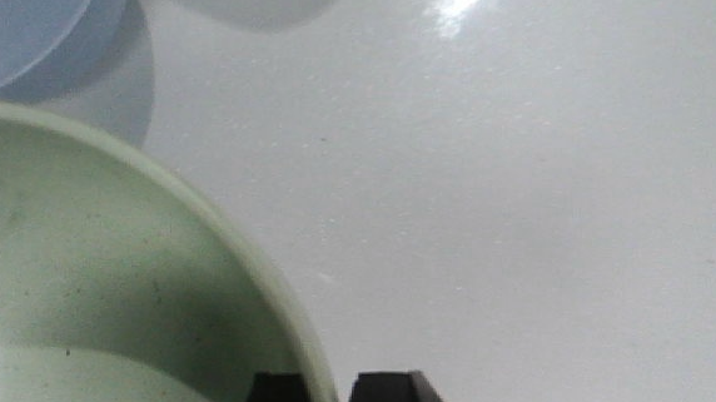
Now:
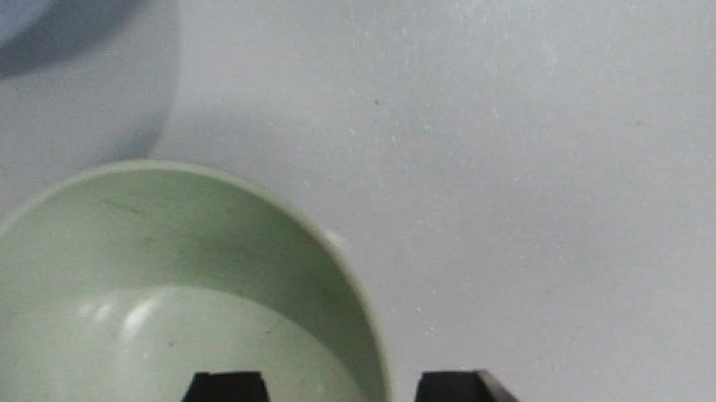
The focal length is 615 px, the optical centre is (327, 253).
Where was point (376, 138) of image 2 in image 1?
[325, 171]
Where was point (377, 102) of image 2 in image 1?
[326, 140]
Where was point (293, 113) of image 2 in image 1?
[253, 148]
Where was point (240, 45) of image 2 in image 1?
[207, 89]
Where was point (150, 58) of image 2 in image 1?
[127, 98]
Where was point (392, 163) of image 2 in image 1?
[339, 193]
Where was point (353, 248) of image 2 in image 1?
[304, 267]
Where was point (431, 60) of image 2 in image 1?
[372, 105]
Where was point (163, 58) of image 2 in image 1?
[138, 98]
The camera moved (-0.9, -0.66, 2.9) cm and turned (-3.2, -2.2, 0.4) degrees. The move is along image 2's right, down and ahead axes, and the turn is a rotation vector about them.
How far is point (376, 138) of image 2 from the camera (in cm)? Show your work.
Match in image 1: (325, 171)
Lens distortion: small
Corrected for the turn = (325, 171) rotated by (3.2, 2.2, -0.4) degrees = (348, 136)
Shift in x = 348 - 376 = -28 px
Pixels from centre = 348 - 327 = 21 px
Depth = (focal length * move right - pixels from centre * move ahead) / shift = (615 * (-0.9) - 21 * 2.9) / (-28) = (-553.5 - 60.9) / (-28) = -614.4 / (-28) = 21.9 cm
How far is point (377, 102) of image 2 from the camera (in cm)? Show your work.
Match in image 1: (326, 140)
Lens distortion: small
Corrected for the turn = (326, 140) rotated by (3.2, 2.2, -0.4) degrees = (349, 104)
Shift in x = 349 - 377 = -28 px
Pixels from centre = 349 - 327 = 22 px
Depth = (focal length * move right - pixels from centre * move ahead) / shift = (615 * (-0.9) - 22 * 2.9) / (-28) = (-553.5 - 63.8) / (-28) = -617.3 / (-28) = 22.0 cm
